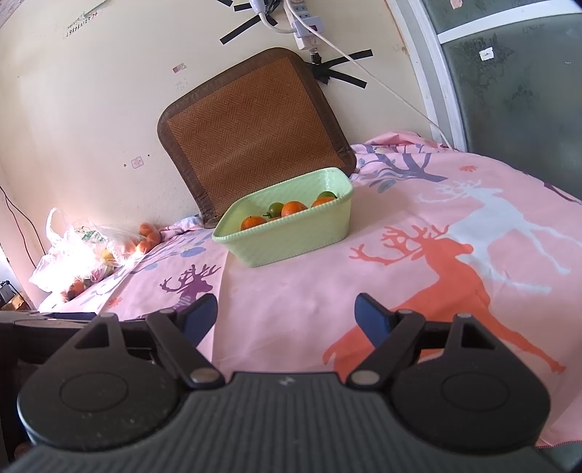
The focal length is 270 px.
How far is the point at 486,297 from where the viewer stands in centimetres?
15.2

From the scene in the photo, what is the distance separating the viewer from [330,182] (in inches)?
15.24

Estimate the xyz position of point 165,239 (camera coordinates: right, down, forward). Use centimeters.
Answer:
(-29.7, 1.5, 63.7)

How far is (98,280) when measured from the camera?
1.686 feet

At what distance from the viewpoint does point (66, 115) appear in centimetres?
51.9

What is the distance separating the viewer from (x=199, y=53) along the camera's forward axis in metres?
0.506

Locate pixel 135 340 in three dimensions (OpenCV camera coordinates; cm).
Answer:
(-4.9, 3.5, 7.5)

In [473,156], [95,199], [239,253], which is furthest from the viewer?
[95,199]

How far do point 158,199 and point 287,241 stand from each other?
0.482 m

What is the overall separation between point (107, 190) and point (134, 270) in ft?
0.959

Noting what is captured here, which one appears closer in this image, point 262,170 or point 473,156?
point 473,156

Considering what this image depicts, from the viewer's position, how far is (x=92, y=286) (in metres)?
0.501

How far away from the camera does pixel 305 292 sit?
0.239 meters

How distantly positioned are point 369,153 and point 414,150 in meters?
0.100

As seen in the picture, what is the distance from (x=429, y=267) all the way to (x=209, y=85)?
0.564m

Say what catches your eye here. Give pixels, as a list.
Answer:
- glass door (509, 73)

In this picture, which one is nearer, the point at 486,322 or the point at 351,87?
the point at 486,322

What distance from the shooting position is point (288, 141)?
1.885 ft
